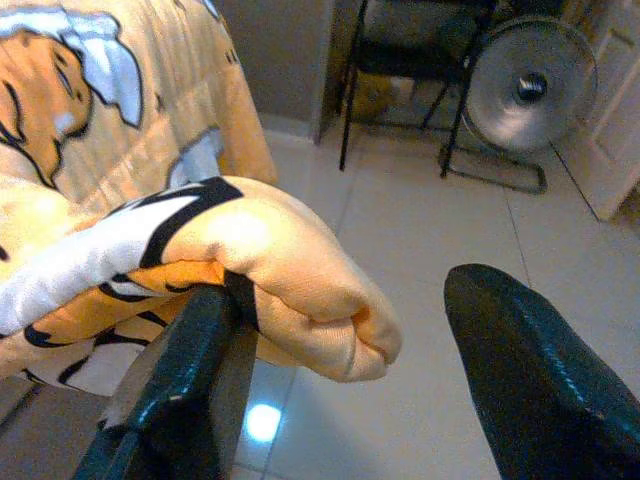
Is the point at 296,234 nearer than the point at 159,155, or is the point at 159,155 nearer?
the point at 296,234

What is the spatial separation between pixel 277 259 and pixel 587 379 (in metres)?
0.056

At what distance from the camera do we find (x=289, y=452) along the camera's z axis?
708mm

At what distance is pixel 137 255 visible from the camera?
95 mm

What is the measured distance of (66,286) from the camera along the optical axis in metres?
0.111

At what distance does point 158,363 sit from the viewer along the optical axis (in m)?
0.065

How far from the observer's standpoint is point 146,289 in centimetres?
9.8

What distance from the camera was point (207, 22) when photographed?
70.0cm

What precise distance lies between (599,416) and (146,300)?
0.095 metres

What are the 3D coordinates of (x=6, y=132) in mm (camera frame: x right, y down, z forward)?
(-283, -96, 361)

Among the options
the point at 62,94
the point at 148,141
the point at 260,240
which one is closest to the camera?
the point at 260,240

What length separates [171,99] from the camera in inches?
23.26

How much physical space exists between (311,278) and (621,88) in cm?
164.4

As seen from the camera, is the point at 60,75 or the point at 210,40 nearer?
the point at 60,75

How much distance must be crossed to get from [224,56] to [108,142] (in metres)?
0.345

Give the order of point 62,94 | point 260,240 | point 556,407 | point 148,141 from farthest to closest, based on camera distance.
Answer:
point 148,141 → point 62,94 → point 260,240 → point 556,407

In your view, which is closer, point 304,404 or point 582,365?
point 582,365

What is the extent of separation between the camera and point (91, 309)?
4.44 inches

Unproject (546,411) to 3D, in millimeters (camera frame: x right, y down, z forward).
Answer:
(35, 27, 63)

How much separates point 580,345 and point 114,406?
0.245 feet

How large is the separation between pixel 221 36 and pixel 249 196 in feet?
2.469

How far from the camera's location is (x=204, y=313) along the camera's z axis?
74 millimetres

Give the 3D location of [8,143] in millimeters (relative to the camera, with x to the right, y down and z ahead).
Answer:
(-278, -85, 358)
